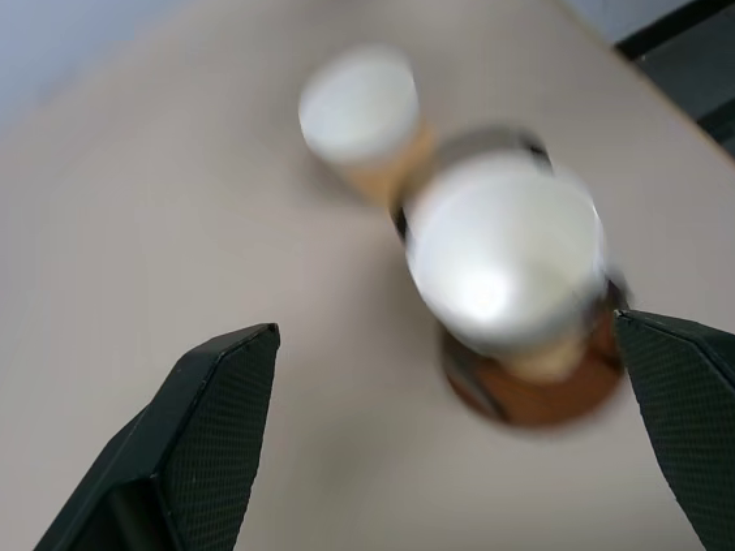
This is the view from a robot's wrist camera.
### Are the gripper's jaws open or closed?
Open

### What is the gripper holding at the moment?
It doesn't appear to be holding anything.

### How do the spot at pixel column 359, row 106 and the point at column 671, row 353 compare, which is closer to the camera?
the point at column 671, row 353

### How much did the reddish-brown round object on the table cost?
The photo can't show what it cost.

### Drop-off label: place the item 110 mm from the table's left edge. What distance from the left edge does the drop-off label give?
110 mm

